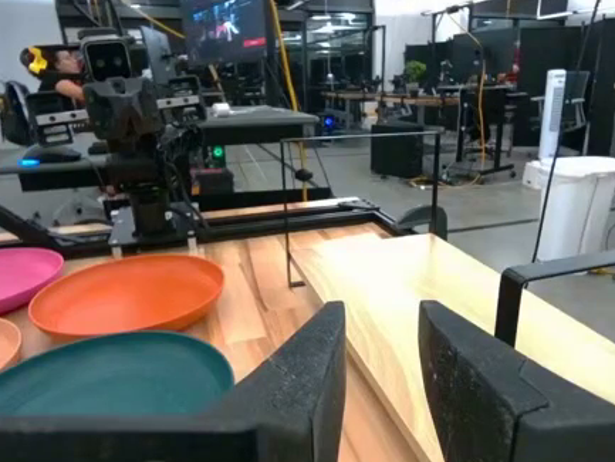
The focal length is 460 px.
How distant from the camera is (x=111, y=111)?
520 mm

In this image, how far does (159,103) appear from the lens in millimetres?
563

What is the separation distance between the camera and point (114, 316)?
1.655 feet

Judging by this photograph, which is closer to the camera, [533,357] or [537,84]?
[533,357]

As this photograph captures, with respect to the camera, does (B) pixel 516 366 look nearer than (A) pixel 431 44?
Yes

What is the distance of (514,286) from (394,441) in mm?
207

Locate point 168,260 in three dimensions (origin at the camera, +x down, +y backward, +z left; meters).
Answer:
(0.038, -0.600, 0.175)

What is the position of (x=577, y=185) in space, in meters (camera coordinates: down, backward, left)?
(-0.241, -2.322, -1.433)

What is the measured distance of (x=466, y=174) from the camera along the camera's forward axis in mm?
3795

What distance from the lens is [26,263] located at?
0.623 metres

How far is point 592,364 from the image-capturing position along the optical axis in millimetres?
332

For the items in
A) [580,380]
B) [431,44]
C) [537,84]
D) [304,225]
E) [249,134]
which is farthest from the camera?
[431,44]

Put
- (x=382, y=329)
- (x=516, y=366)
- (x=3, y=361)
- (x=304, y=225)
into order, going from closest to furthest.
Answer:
(x=516, y=366) < (x=382, y=329) < (x=3, y=361) < (x=304, y=225)

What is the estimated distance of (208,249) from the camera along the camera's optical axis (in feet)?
2.278

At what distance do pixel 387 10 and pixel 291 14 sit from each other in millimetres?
962

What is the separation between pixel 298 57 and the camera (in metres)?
4.593

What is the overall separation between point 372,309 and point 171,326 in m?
0.197

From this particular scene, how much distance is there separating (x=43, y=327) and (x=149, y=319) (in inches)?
3.79

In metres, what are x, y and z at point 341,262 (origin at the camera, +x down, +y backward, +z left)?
(0.036, -0.520, -0.040)

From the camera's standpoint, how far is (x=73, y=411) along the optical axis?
1.192 feet

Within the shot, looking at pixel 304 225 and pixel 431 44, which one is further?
pixel 431 44

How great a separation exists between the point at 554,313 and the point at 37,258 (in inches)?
24.51

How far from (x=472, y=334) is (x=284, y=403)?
0.040 m
